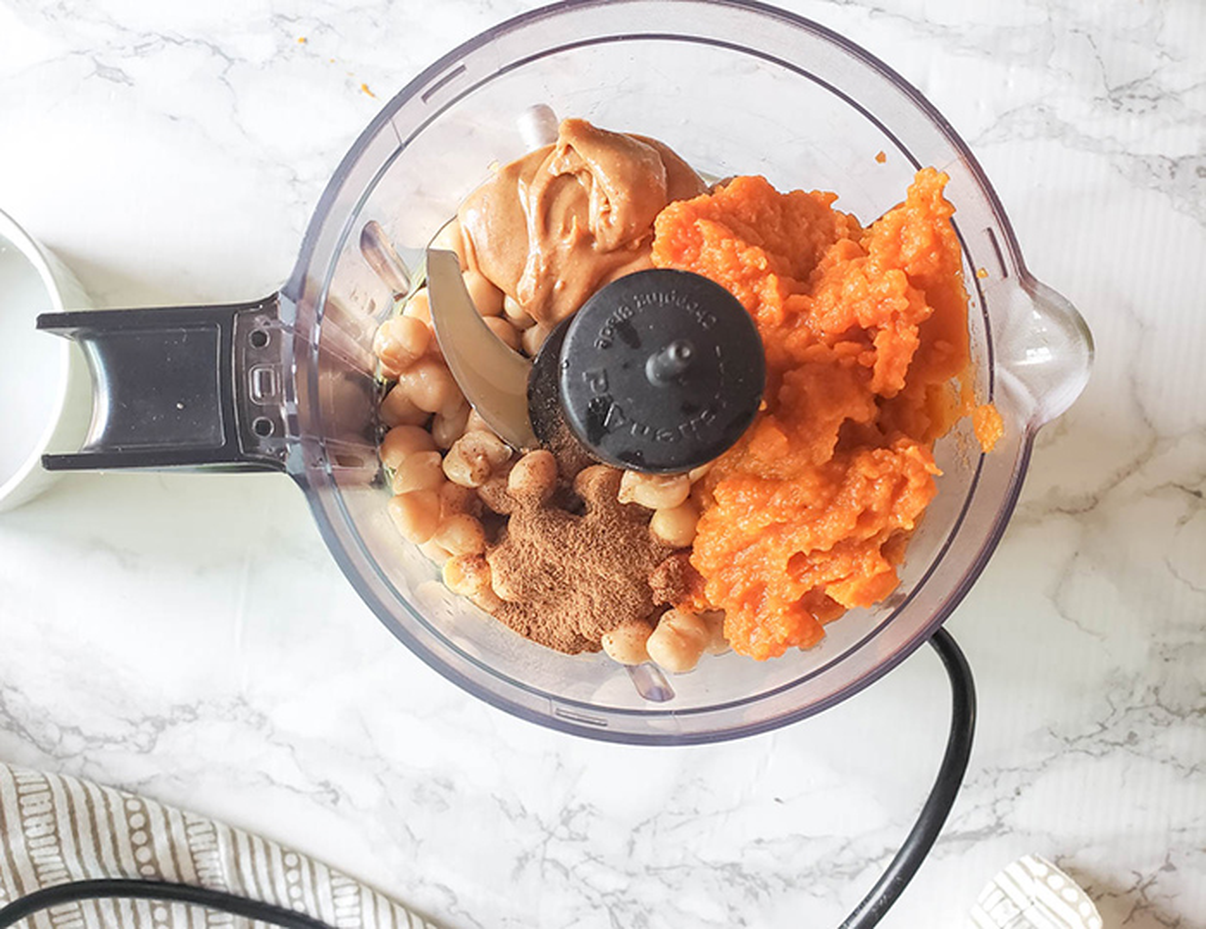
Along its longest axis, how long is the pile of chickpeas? About 10.9 cm
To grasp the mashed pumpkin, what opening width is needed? About 8.1 cm
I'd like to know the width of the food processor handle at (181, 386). About 3.4 cm
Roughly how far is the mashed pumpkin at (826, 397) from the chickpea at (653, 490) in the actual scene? About 4.8 cm
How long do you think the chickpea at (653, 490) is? About 1.6 cm
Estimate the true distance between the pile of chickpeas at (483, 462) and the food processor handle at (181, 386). About 7.2 cm
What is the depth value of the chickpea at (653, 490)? About 36.7 cm
